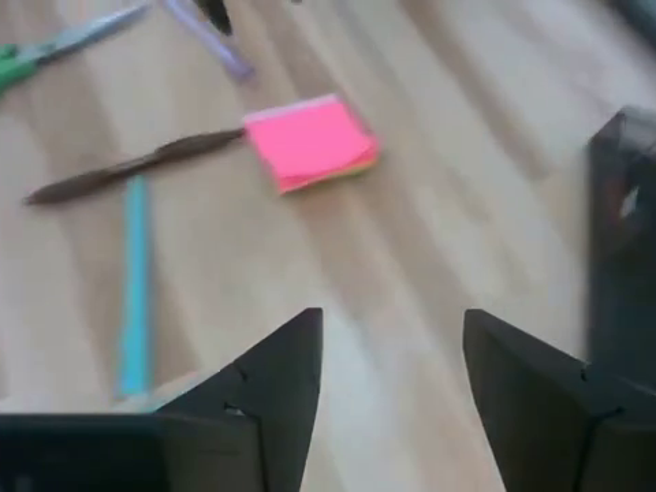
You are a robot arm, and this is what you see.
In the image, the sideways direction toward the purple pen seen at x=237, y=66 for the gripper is left.
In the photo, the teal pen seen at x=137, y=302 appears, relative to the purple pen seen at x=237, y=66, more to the left.
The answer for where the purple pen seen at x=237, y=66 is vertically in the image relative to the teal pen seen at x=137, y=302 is up.
